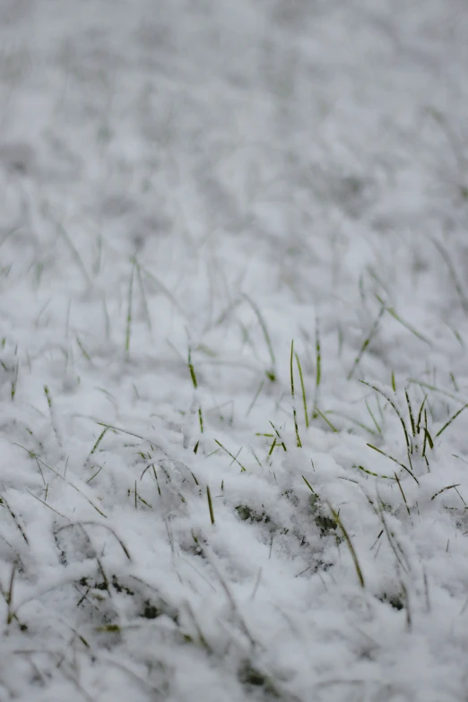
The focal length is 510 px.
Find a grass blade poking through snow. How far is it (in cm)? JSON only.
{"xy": [293, 397], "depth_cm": 22.9}
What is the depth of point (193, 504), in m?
0.221
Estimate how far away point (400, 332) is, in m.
0.317
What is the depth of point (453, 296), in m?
0.343
